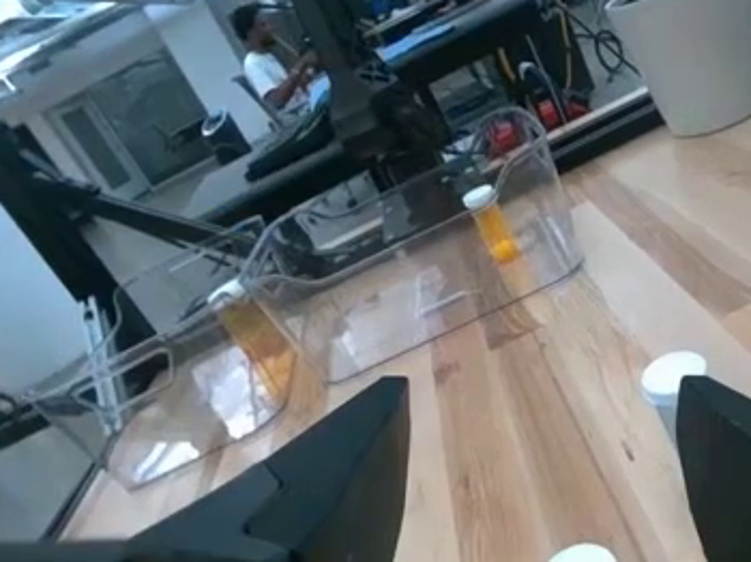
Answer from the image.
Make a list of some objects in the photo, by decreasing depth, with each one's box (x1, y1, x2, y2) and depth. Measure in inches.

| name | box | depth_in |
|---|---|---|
| yellow bottle with white cap | [208, 279, 296, 410] | 23.6 |
| clear plastic bin | [32, 219, 298, 489] | 22.4 |
| clear plastic bin | [242, 109, 581, 382] | 21.8 |

